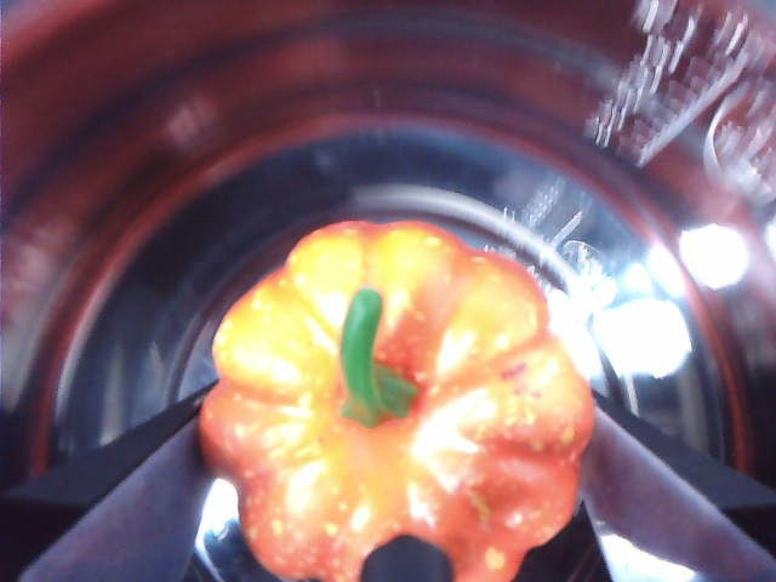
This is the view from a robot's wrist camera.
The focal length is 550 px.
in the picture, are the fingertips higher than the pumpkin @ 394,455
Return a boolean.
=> true
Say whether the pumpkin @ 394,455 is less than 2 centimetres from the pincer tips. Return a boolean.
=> false
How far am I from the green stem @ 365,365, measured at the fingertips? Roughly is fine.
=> roughly 5 centimetres
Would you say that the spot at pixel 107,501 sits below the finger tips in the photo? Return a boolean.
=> true
